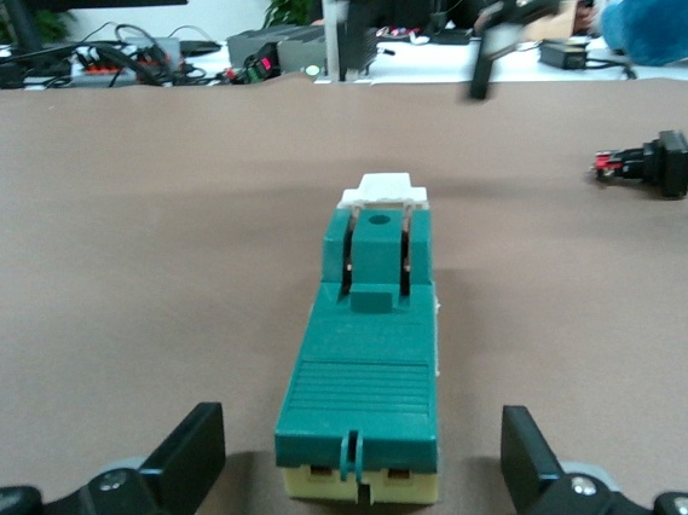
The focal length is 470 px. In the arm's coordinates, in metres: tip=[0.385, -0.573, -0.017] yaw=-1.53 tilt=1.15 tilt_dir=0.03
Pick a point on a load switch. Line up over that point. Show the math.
Load switch: at (363, 383)
Where the gripper would land: (361, 432)
Error right in the image ~ 0.004 m
Error up in the image ~ -0.012 m, after correcting for the viewing angle (in raw pixels, the point is above the landing spot)
Image right, in the arm's axes = (cos(yaw), sin(yaw)) = (cos(-1.53), sin(-1.53)) = (0.041, -0.999)
Image up, in the arm's axes = (-sin(yaw), cos(yaw)) = (0.999, 0.041)
Move = error right * image right + error up * image up = 0.004 * (0.041, -0.999) + (-0.012) * (0.999, 0.041) = (-0.012, -0.004) m
Target = tip + move = (0.385, -0.573) + (-0.012, -0.004) = (0.373, -0.577) m
Distance to move = sqrt((-0.012)**2 + (-0.004)**2) = 0.013 m
Lined up to begin with (within 0.02 m)? 0.013 < 0.02, so yes
